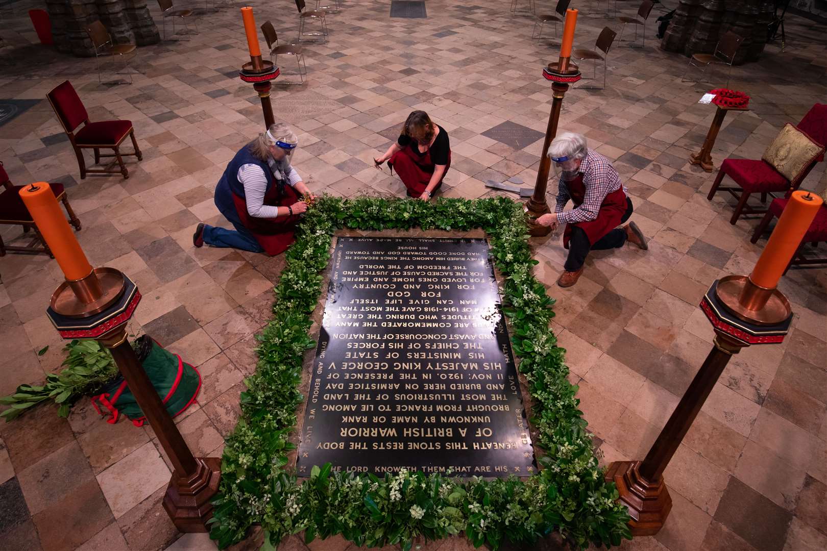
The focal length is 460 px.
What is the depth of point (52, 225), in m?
1.851
